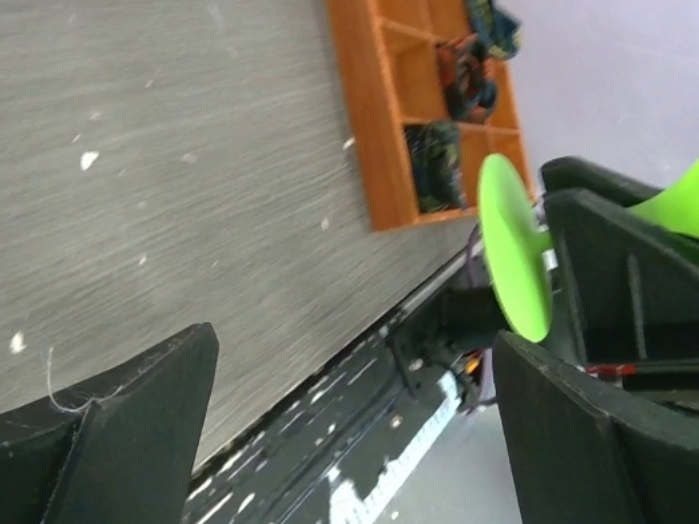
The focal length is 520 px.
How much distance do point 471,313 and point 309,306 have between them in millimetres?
170

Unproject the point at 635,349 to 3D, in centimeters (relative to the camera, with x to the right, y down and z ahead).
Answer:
(11.2, 3.4, 20.0)

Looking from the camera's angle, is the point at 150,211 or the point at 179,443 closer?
the point at 179,443

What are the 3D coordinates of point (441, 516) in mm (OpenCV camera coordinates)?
(87, 241, 483)

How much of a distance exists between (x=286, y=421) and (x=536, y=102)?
0.547 metres

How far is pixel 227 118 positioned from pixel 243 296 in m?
0.126

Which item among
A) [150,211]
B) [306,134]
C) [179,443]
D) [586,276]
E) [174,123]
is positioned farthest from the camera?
[306,134]

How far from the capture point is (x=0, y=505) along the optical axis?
0.199 ft

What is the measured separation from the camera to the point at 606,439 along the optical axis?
8.1 cm

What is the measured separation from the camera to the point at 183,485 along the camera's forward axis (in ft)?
0.406

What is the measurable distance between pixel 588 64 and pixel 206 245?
54.1 centimetres

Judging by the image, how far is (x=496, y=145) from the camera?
628 millimetres

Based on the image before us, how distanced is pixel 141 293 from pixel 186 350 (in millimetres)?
202

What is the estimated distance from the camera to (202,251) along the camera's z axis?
0.343 meters

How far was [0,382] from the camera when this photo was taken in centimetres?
25.0

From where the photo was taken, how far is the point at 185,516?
0.305 meters

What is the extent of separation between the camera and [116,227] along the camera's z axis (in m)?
0.304

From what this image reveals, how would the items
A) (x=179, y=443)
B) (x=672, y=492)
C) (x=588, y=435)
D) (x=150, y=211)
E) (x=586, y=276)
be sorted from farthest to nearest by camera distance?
(x=150, y=211) → (x=586, y=276) → (x=179, y=443) → (x=588, y=435) → (x=672, y=492)

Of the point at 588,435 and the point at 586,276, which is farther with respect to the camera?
the point at 586,276

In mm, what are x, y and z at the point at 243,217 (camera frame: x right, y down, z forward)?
(-74, -31, 372)

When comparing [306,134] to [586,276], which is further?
[306,134]

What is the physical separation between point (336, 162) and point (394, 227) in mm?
75

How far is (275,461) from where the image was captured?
35.8 cm
